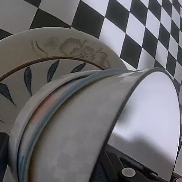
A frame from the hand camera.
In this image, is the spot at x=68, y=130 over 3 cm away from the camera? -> Yes
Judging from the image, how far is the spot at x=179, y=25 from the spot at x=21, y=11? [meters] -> Straight line: 0.350 m.
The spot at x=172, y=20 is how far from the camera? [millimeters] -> Roughly 355 mm.
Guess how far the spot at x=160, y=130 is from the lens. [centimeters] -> It's roughly 12.9 cm from the lens.
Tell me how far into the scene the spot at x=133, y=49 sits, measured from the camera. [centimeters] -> That's 27.0 cm.
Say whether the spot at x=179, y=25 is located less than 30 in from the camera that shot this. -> Yes
